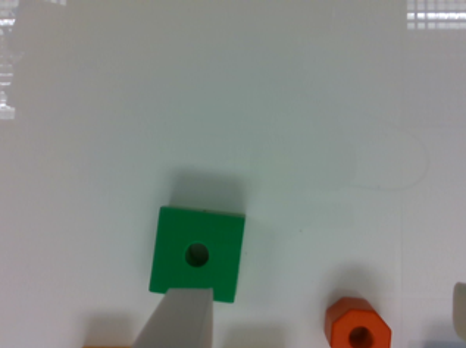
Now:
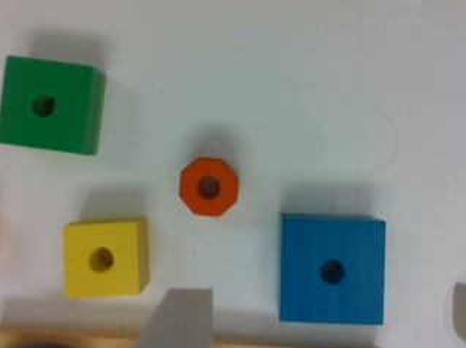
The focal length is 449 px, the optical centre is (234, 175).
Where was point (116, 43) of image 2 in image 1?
[256, 184]
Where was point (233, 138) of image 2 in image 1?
[373, 277]
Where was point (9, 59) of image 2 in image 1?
[162, 210]
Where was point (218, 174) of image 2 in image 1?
[370, 325]
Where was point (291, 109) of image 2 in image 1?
[433, 248]
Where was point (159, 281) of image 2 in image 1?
out of view
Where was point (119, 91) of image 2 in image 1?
[259, 230]
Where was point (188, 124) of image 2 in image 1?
[328, 262]
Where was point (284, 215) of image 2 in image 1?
out of view
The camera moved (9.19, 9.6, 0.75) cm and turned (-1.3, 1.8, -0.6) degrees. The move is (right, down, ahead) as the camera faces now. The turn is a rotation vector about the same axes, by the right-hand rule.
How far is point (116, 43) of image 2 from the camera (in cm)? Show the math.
Same point in image 1: (256, 184)
Lens distortion: small
Without the rotation = (256, 184) rotated by (1.3, -1.8, 0.6) degrees = (242, 174)
Disparity in y = 174 - 43 = 131 px
Pixels from centre = 174 - 175 = -1 px
Depth = (focal length * move down - pixels from centre * move ahead) / disparity = (449 * 9.6 - (-1) * 0.75) / 131 = (4310.4 - (-0.75)) / 131 = 4311.15 / 131 = 32.9 cm
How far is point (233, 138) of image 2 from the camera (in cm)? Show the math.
Same point in image 1: (373, 277)
Lens distortion: small
Without the rotation = (373, 277) rotated by (1.3, -1.8, 0.6) degrees = (356, 267)
Disparity in y = 267 - 138 = 129 px
Pixels from centre = 267 - 175 = 92 px
Depth = (focal length * move down - pixels from centre * move ahead) / disparity = (449 * 9.6 - 92 * 0.75) / 129 = (4310.4 - 69) / 129 = 4241.4 / 129 = 32.9 cm
